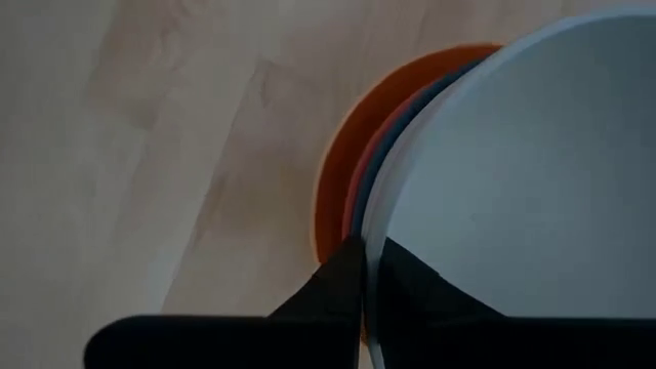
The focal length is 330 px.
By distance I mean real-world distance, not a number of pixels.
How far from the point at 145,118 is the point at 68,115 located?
4.2 centimetres

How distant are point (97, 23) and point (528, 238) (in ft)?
0.801

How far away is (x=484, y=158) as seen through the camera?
0.114 m

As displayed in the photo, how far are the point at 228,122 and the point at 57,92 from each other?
0.095 metres

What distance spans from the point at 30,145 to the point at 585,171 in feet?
0.897

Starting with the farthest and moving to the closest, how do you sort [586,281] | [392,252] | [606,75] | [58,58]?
[58,58] → [586,281] → [606,75] → [392,252]

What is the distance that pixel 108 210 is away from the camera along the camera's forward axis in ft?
0.638

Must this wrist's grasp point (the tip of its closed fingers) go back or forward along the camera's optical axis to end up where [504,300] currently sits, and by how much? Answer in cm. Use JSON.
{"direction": "forward", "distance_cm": 2.0}

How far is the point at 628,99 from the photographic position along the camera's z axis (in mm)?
115

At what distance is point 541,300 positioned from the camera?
131 millimetres

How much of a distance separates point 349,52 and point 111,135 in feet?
0.489

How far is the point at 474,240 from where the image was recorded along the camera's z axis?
0.123 meters

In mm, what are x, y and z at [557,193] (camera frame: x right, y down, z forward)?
(85, 2, 125)

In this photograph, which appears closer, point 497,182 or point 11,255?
point 497,182

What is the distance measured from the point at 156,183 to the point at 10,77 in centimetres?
9.6

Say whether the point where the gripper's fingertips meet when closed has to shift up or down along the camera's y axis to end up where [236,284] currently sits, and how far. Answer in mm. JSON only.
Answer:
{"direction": "down", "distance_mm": 42}

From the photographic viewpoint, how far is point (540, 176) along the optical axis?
0.122 m

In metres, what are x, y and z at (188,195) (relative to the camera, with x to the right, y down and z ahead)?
(-0.085, 0.005, 0.199)

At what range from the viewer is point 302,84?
0.668 feet

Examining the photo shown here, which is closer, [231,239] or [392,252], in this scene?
[392,252]

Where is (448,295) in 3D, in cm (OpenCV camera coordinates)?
(2.2, 2.1, 6.3)

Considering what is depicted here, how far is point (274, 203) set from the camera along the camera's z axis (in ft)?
0.676

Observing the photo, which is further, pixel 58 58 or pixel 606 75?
pixel 58 58

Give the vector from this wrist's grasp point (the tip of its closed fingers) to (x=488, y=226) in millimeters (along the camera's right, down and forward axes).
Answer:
(48, -4, 14)

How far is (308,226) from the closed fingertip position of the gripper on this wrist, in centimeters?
10.4

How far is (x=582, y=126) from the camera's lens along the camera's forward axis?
0.117 m

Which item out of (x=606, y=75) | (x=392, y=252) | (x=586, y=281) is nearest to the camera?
(x=392, y=252)
